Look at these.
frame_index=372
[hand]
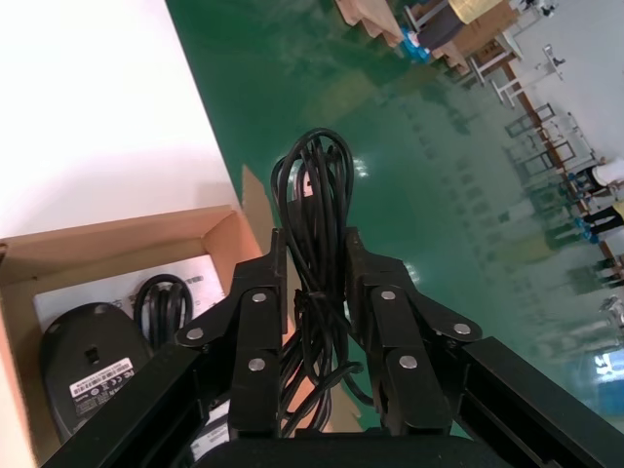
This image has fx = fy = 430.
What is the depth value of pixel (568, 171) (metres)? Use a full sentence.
The scene depth at pixel (568, 171) is 3.99 m.
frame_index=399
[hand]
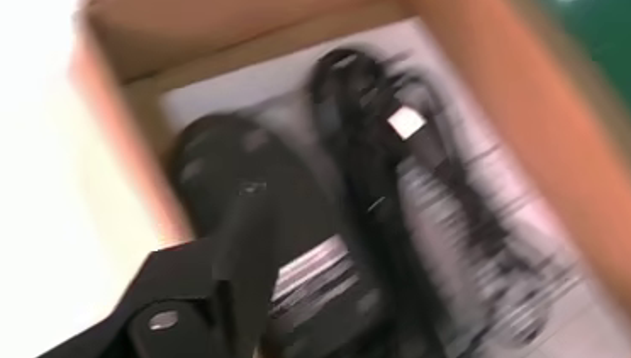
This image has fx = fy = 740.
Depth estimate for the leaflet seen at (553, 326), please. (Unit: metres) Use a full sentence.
From the lens, the leaflet seen at (553, 326) is about 0.33 m away.
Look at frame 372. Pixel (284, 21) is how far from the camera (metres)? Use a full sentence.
Pixel (284, 21) is at a depth of 2.21 m.
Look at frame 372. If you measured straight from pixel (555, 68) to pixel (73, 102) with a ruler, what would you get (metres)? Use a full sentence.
The distance separating pixel (555, 68) and pixel (73, 102) is roughly 4.56 m.
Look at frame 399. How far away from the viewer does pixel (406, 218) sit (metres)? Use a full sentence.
The distance between the lens and pixel (406, 218) is 0.32 m.
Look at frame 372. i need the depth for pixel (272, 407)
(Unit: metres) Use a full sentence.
From the lens, pixel (272, 407) is about 0.08 m away.
